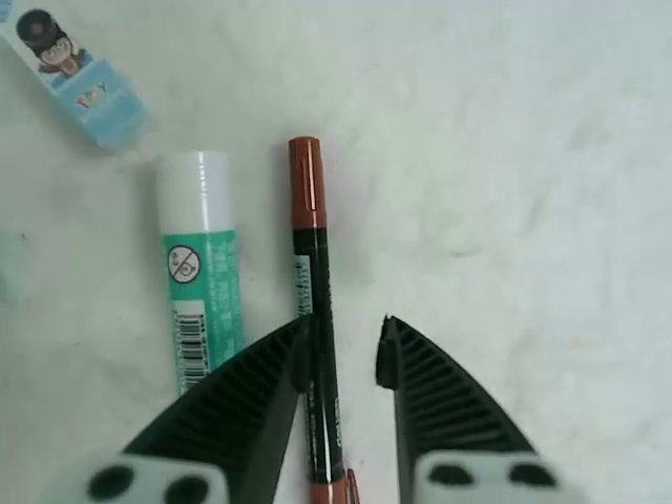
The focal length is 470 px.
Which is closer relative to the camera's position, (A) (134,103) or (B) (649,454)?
(A) (134,103)

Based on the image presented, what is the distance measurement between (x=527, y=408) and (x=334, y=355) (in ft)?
0.226

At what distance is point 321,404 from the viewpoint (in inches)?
5.66

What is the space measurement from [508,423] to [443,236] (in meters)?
0.069

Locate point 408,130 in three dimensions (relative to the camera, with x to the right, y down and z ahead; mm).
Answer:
(19, -37, 145)

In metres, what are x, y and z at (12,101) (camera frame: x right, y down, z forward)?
(-0.094, -0.043, 0.133)

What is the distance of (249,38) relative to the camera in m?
0.138

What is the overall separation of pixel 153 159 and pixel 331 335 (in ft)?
0.242

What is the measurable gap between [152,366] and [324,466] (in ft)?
0.199

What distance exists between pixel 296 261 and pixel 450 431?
6.8cm

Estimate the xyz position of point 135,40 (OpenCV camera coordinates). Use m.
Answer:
(-0.060, -0.060, 0.134)

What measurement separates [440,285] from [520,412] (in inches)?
2.04

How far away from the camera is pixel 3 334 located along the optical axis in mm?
139

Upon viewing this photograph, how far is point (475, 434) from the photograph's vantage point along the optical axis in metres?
0.089

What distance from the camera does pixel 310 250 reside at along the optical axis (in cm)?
13.8

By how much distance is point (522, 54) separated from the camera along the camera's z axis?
5.75 inches

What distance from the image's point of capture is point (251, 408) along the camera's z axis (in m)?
0.097

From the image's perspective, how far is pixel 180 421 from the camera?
0.092 metres

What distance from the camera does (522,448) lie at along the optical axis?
8.6cm
